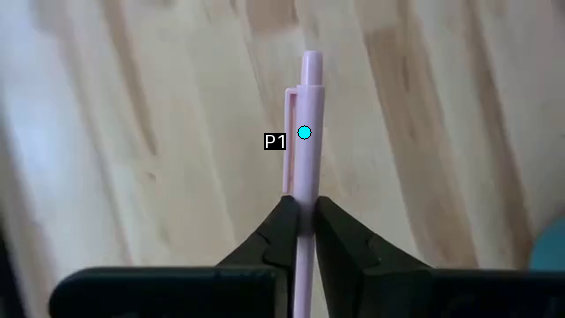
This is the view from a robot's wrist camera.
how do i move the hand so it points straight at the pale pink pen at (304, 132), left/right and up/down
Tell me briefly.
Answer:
I'd say 0 cm left and 3 cm up.
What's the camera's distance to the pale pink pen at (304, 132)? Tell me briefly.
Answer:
I'd estimate 10 cm.
